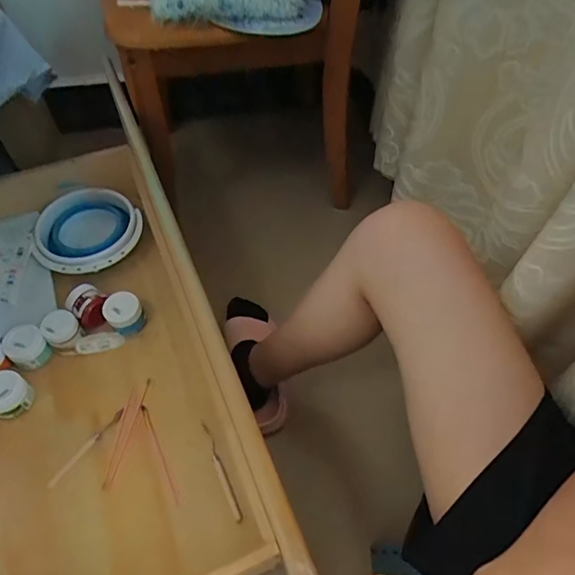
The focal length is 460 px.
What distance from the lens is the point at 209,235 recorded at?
1310 millimetres

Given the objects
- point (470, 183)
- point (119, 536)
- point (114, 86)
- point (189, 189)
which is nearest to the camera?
point (119, 536)

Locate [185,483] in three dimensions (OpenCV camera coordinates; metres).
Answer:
(-0.151, 0.291, 0.687)

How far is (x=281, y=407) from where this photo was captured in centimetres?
75.5

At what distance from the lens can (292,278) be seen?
1370mm

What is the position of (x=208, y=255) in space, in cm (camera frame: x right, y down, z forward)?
(-23.0, -9.3, 135.8)

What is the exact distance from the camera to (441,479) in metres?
0.465

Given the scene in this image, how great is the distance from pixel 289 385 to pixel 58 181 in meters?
0.609

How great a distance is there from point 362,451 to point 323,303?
1.093 ft

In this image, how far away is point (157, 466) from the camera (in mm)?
697

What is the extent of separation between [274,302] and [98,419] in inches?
29.63

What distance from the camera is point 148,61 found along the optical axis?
0.692 m

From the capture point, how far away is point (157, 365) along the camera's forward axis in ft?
2.566

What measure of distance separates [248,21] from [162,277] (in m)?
0.443

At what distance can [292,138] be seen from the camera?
1.139 metres

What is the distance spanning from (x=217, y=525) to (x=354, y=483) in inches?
9.31

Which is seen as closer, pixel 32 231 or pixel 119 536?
pixel 119 536

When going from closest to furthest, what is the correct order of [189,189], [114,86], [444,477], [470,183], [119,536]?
1. [444,477]
2. [119,536]
3. [470,183]
4. [114,86]
5. [189,189]

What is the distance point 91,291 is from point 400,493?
0.622 metres

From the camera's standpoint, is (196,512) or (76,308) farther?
(76,308)

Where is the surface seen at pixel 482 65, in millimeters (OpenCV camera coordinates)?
(242, -276, 575)

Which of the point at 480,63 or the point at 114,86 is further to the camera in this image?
the point at 114,86

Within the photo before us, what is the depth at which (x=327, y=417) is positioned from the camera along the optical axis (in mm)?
778
